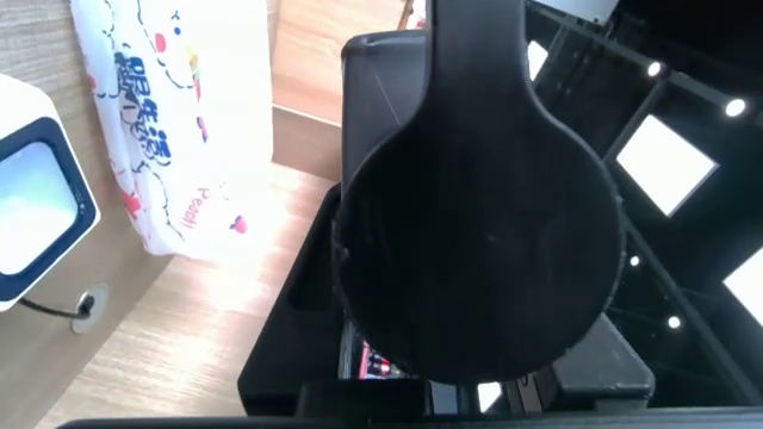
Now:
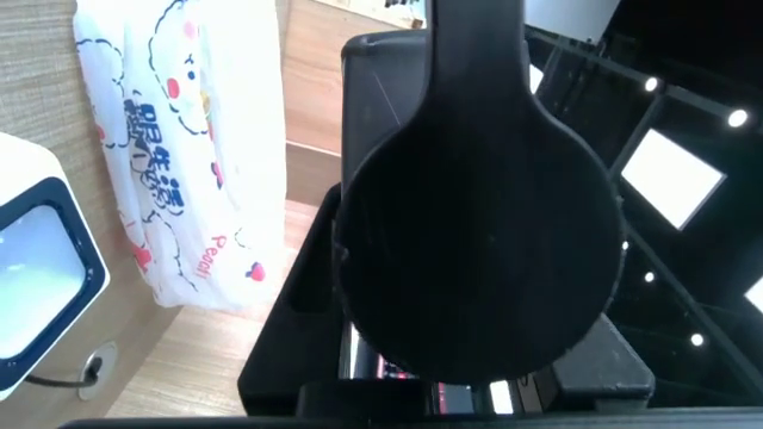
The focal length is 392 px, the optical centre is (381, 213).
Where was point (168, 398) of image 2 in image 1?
[157, 340]
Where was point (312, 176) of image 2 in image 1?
[300, 142]
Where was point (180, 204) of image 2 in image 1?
[167, 155]
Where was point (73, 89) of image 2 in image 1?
[65, 39]
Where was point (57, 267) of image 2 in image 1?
[51, 199]
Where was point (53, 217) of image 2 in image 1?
[47, 154]
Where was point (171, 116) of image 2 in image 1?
[158, 69]
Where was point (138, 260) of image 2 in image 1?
[129, 207]
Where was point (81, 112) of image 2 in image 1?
[73, 61]
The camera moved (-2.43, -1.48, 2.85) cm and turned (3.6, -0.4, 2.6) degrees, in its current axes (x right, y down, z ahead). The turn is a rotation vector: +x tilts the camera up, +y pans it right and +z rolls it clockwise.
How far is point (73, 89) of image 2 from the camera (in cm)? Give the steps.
In image 1: (65, 39)
Lens distortion: small
Without the rotation = (65, 39) rotated by (-3.6, 0.4, -2.6) degrees = (70, 82)
Disparity in y = 82 - 89 = -7 px, too small to triangulate
Depth ≈ 28.9 cm
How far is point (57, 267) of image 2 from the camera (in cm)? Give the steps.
In image 1: (51, 199)
Lens distortion: small
Without the rotation = (51, 199) rotated by (-3.6, 0.4, -2.6) degrees = (56, 238)
Disparity in y = 238 - 267 = -29 px
Pixels from centre = 238 - 213 = 25 px
Depth = (focal length * move down - pixels from centre * move ahead) / disparity = (392 * (-1.48) - 25 * 2.85) / (-29) = (-580.16 - 71.25) / (-29) = -651.41 / (-29) = 22.5 cm
